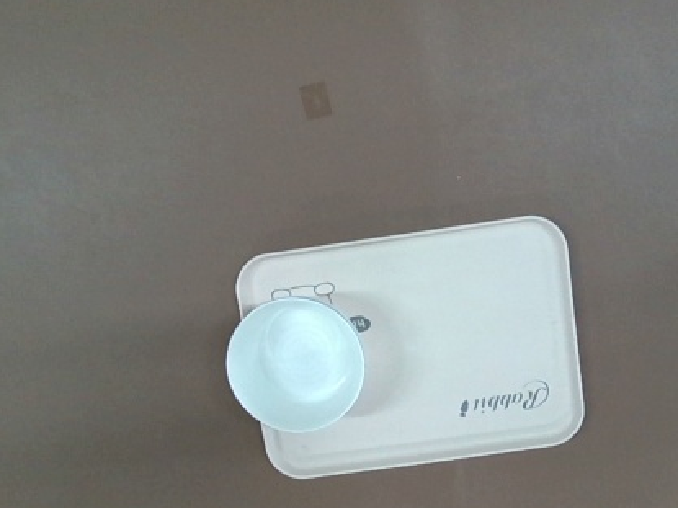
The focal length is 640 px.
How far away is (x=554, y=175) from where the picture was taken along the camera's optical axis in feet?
1.85

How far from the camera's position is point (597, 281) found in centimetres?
56.8

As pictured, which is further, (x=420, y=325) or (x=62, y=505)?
(x=62, y=505)

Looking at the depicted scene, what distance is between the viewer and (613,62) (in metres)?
0.55

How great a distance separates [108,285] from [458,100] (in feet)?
1.20

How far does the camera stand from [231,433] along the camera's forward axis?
0.62 metres

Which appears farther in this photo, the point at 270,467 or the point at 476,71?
the point at 270,467

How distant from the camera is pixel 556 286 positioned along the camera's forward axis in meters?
0.57

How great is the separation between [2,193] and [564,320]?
53.6 centimetres

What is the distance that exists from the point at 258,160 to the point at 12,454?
0.38 metres

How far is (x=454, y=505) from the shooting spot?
59.9cm

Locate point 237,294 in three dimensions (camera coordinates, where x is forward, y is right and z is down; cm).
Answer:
(60.4, -9.4, 3.9)

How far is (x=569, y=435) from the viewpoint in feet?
1.91

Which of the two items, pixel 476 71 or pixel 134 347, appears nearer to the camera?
pixel 476 71

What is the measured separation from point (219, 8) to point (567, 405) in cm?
48.3

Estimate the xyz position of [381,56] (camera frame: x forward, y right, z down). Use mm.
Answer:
(572, 39, -174)

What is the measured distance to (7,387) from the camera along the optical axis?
0.64 m

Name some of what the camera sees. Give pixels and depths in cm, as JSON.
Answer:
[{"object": "tray", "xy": [489, 307], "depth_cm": 57.9}, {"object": "bowl", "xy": [294, 366], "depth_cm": 58.7}]
